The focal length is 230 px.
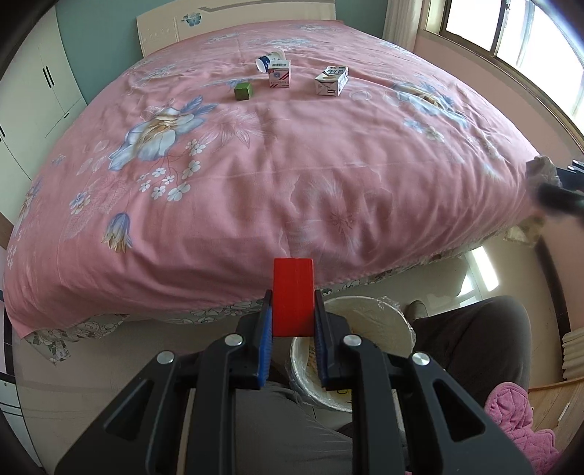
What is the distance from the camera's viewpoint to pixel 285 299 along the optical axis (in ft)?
0.334

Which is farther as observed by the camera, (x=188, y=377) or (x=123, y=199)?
(x=123, y=199)

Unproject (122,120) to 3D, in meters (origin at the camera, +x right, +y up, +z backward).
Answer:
(-0.445, 0.308, -0.402)

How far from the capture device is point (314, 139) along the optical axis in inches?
11.21

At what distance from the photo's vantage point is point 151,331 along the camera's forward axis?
660 millimetres

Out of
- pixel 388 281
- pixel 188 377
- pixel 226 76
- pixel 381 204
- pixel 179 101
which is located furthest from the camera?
pixel 388 281

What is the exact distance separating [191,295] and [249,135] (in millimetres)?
238

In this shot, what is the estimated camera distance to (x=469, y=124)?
1.167 ft

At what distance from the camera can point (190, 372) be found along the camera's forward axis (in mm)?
62

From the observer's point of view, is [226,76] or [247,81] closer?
[247,81]

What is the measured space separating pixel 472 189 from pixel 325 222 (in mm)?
262

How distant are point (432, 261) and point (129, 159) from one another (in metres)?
0.660

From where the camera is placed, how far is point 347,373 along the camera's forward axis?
0.064 m

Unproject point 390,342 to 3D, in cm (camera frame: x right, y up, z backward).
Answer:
(22.9, -24.1, -44.5)

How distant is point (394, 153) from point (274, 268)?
0.262 metres

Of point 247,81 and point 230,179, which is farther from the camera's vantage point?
point 247,81

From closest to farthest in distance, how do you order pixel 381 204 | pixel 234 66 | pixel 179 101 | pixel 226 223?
pixel 226 223, pixel 381 204, pixel 179 101, pixel 234 66

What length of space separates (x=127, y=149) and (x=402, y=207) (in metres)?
0.476

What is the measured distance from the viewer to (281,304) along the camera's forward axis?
0.330 feet

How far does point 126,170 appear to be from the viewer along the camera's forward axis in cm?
28.1

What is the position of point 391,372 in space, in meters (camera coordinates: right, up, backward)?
(0.035, -0.048, -0.063)

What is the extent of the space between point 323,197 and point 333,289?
0.223 metres

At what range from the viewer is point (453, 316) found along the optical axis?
0.405 meters
